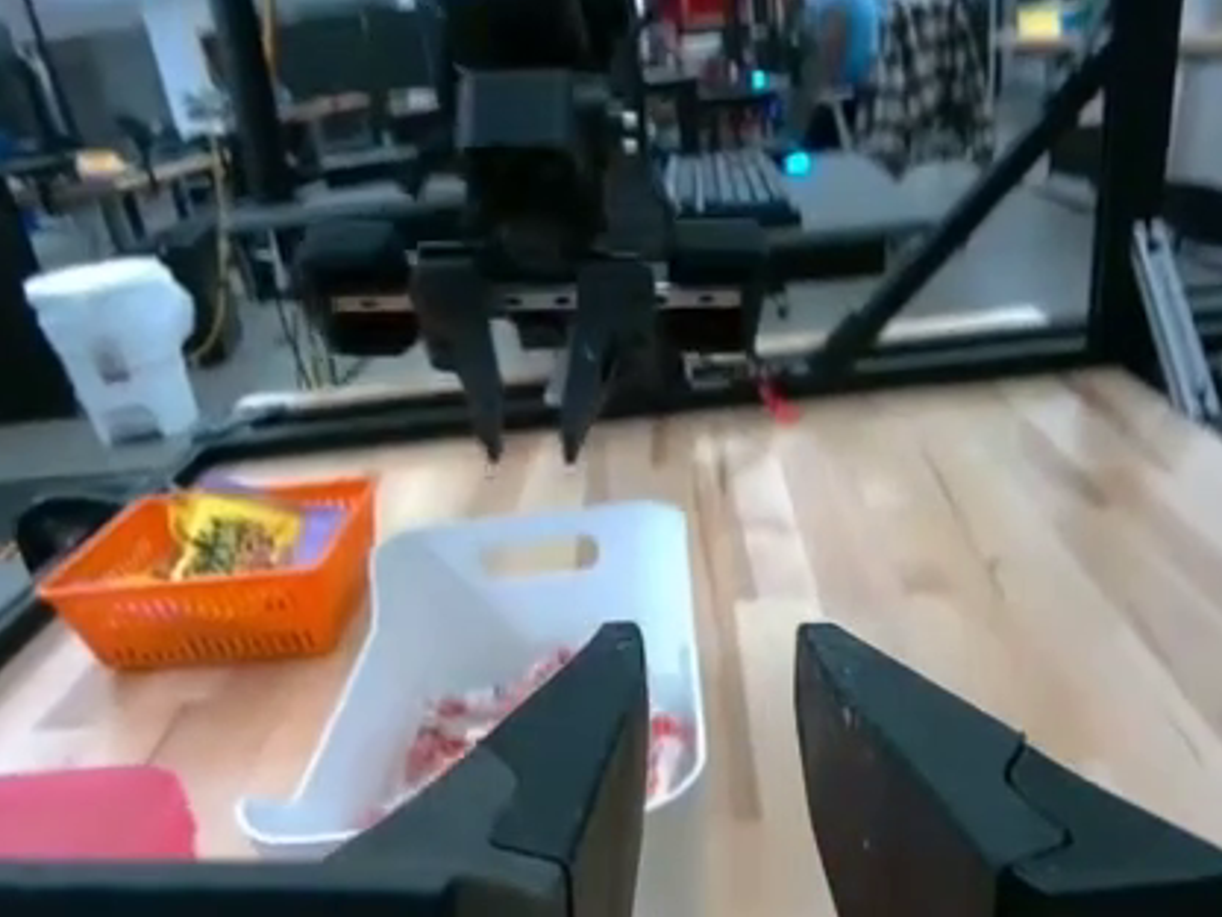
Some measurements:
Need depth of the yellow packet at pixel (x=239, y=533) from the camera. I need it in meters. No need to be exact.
0.50 m
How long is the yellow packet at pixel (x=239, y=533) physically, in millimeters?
61 mm
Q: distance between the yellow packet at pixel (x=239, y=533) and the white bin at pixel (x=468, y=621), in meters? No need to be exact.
0.15 m
